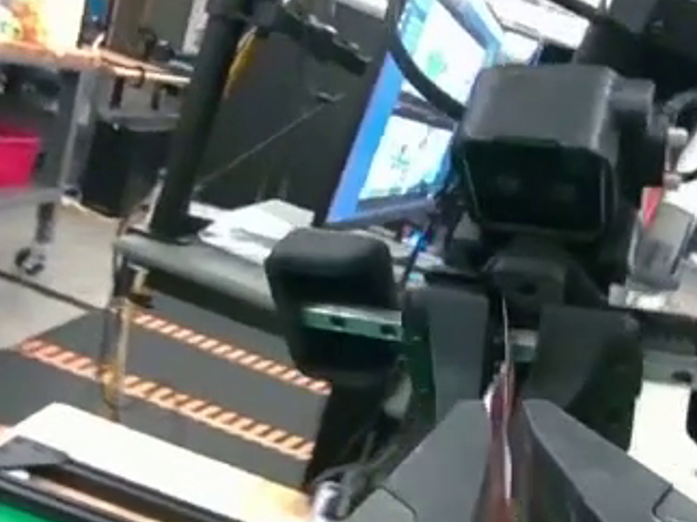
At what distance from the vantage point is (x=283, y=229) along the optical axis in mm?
1212

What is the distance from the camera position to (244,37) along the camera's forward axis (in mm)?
1019

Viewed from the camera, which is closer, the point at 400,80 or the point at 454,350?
the point at 454,350

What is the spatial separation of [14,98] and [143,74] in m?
1.73

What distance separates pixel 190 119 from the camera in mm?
1030

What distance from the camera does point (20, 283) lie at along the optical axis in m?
3.26

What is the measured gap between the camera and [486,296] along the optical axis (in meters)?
0.22

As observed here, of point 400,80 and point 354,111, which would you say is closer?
point 354,111

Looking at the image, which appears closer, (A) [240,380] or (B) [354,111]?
(B) [354,111]

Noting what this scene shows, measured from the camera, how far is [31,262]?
3380mm

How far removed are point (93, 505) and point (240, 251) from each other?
0.48m

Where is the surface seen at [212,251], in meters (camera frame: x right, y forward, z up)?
(-0.197, 1.077, 0.013)

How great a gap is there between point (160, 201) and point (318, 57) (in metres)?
0.32

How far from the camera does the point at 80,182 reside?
468.0 cm

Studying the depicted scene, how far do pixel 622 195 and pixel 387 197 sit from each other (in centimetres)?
97.5

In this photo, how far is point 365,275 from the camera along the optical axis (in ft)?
0.79

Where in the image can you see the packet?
(499, 397)

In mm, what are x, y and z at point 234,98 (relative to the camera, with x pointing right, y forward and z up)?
(-173, 1139, 252)
